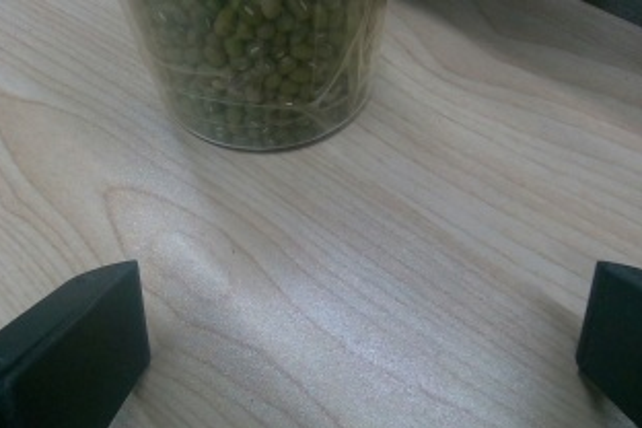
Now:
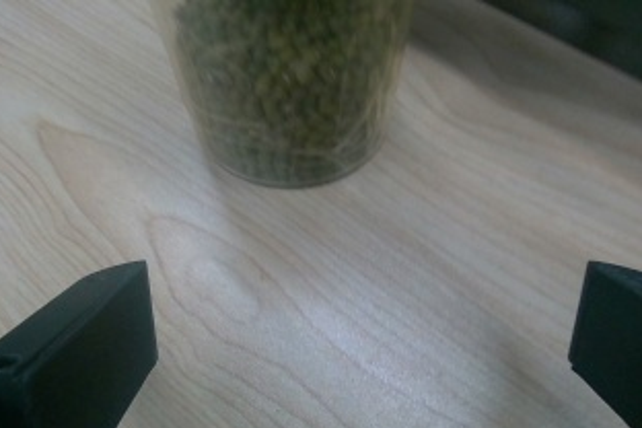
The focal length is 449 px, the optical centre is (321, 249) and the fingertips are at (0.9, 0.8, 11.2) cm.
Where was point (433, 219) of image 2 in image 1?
[425, 182]
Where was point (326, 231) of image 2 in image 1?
[306, 198]
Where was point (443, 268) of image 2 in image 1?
[438, 235]
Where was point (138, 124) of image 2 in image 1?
[97, 89]
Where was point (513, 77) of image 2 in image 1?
[511, 30]
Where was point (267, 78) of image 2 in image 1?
[228, 14]
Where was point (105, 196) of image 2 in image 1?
[58, 167]
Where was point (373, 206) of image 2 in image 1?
[359, 170]
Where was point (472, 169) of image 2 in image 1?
[467, 128]
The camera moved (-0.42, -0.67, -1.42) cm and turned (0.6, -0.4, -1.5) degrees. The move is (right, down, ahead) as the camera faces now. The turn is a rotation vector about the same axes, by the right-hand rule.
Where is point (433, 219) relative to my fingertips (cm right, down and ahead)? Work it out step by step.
In image 1: (425, 182)
Lens distortion: small
Corrected for the turn = (425, 182) rotated by (-0.6, 0.4, 1.5) degrees = (430, 189)
Disparity in y = 189 - 219 = -30 px
Pixels from centre = 189 - 249 = -60 px
Depth = (focal length * move down - pixels from centre * move ahead) / disparity = (449 * (-0.67) - (-60) * (-1.42)) / (-30) = (-300.83 - 85.2) / (-30) = -386.03 / (-30) = 12.9 cm
Right of the camera = (x - centre x) * depth / focal length = (433 - 321) * 12.9 / 449 = 3.2 cm
Down from the camera = (y - centre y) * depth / focal length = (219 - 249) * 12.9 / 449 = -0.9 cm
Offset = (right, down, depth) - fingertips = (3.2, -0.9, 12.9) - (0.9, 0.8, 11.2) = (2.3, -1.7, 1.7) cm
Between the fingers? no
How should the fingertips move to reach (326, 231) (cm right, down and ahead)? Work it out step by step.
In image 1: (306, 198)
Lens distortion: small
Corrected for the turn = (306, 198) rotated by (-0.6, 0.4, 1.5) degrees = (310, 202)
Disparity in y = 202 - 231 = -29 px
Pixels from centre = 202 - 249 = -47 px
Depth = (focal length * move down - pixels from centre * move ahead) / disparity = (449 * (-0.67) - (-47) * (-1.42)) / (-29) = (-300.83 - 66.74) / (-29) = -367.57 / (-29) = 12.7 cm
Right of the camera = (x - centre x) * depth / focal length = (326 - 321) * 12.7 / 449 = 0.1 cm
Down from the camera = (y - centre y) * depth / focal length = (231 - 249) * 12.7 / 449 = -0.5 cm
Offset = (right, down, depth) - fingertips = (0.1, -0.5, 12.7) - (0.9, 0.8, 11.2) = (-0.8, -1.3, 1.5) cm
Between the fingers? no
